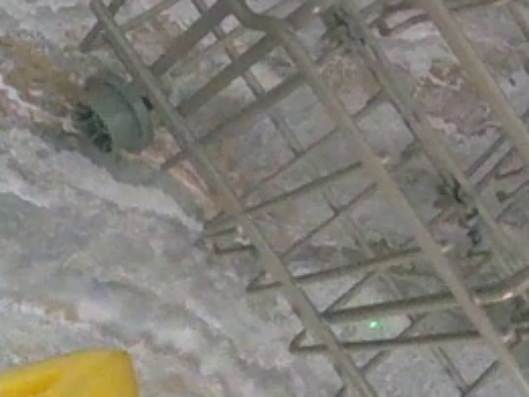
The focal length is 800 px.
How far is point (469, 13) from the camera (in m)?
0.481
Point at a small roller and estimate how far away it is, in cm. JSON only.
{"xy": [110, 116], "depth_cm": 30.7}
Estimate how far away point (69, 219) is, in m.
0.319
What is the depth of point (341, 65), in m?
0.418
